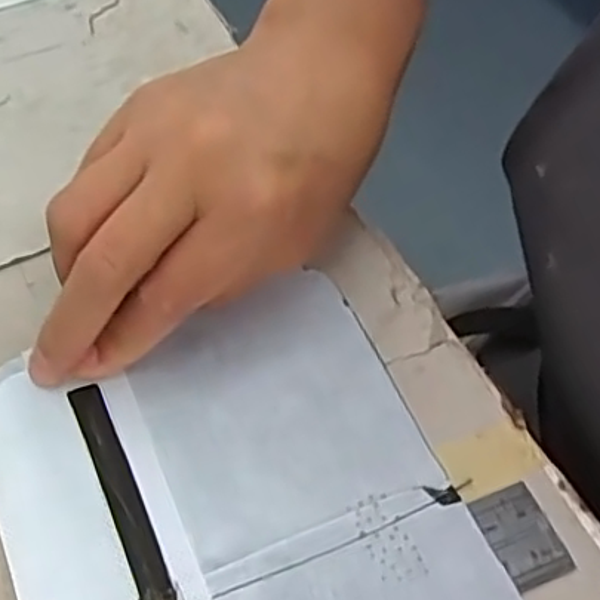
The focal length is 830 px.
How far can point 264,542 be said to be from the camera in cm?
24.4

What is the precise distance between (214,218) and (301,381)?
6.5 cm

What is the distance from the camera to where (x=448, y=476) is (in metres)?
0.260

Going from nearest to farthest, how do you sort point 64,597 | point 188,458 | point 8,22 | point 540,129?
point 64,597 → point 188,458 → point 540,129 → point 8,22

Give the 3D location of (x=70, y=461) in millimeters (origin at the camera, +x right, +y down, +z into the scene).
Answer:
(-71, 50, 248)

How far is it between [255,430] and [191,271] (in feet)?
0.183

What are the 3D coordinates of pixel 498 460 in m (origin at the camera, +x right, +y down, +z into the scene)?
(0.061, 0.050, 0.267)

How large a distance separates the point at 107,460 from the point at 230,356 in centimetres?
5.3

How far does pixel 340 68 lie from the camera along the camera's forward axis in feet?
0.881

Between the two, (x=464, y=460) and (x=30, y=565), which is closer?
(x=30, y=565)

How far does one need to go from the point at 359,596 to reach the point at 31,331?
13.6cm

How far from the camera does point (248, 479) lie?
0.835 feet

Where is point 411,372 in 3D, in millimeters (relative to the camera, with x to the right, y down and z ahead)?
(36, 24, 280)

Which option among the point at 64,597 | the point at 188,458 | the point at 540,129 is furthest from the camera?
the point at 540,129

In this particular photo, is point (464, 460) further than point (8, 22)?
No

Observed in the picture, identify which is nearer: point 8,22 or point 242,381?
point 242,381

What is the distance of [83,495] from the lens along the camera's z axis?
0.243 m

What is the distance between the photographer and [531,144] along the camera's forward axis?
29.1 cm

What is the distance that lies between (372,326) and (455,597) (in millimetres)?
92

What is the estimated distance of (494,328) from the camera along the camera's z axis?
392 millimetres

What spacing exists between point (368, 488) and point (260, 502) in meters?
0.033

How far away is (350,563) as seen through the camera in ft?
0.799

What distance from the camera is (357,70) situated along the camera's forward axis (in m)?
0.273
